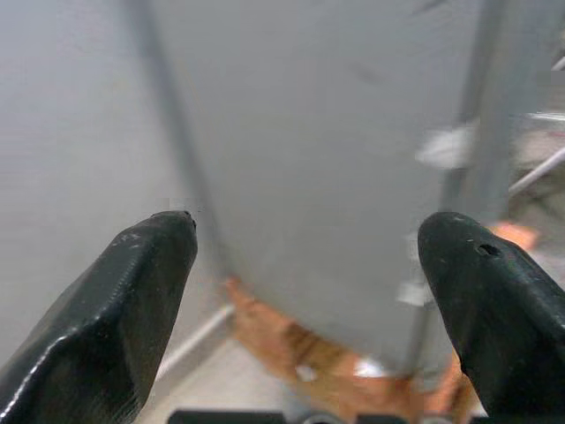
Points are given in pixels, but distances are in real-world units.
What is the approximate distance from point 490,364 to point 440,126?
0.27 metres

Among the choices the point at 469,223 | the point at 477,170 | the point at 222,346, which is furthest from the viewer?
the point at 222,346

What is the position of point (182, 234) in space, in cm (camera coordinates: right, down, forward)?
(-2.7, 0.6, 9.3)

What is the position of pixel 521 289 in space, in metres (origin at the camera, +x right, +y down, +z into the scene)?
(0.042, 0.014, 0.064)

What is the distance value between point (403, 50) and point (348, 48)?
50 mm

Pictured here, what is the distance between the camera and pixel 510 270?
67 millimetres

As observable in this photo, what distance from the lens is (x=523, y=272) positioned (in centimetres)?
6.6

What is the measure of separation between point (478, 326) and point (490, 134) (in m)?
0.25

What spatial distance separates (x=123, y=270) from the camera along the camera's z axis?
0.216ft

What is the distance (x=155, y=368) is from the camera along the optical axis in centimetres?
7.8

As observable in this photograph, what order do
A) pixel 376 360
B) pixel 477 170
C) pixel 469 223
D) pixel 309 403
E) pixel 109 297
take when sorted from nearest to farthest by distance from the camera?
pixel 109 297 → pixel 469 223 → pixel 477 170 → pixel 376 360 → pixel 309 403

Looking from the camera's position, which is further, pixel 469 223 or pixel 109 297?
pixel 469 223

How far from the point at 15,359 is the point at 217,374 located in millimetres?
927

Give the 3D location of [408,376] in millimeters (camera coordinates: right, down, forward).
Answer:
(196, 264, 566)

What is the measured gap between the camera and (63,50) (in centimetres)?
48.1

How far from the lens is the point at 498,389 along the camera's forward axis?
7.0 centimetres

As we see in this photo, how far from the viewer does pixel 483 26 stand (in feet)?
0.81

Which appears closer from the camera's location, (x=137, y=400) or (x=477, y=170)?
(x=137, y=400)

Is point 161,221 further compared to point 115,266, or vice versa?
point 161,221

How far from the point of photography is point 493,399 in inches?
2.79

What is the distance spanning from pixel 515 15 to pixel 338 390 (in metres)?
0.64

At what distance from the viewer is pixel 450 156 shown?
1.017 ft
